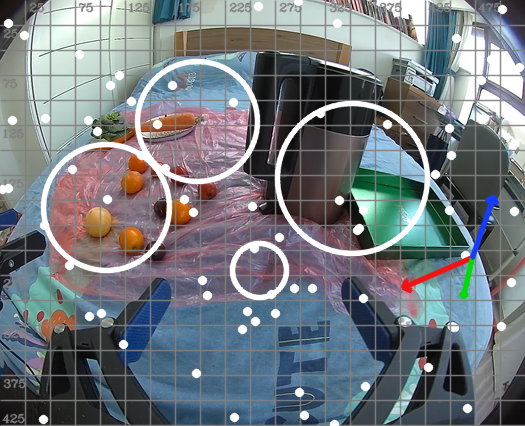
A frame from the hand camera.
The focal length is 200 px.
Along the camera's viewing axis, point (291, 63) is 14 centimeters out.
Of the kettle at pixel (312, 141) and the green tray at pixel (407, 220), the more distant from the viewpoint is the green tray.
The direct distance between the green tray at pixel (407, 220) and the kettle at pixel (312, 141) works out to 28 centimeters.
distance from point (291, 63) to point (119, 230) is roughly 32 centimeters
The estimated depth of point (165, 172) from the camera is 36 centimeters.
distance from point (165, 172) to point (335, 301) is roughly 36 centimeters
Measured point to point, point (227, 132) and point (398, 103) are 168 centimeters apart.
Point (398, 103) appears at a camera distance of 121 centimeters.
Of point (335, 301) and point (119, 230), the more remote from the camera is point (119, 230).
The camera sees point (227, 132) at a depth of 49 centimeters.
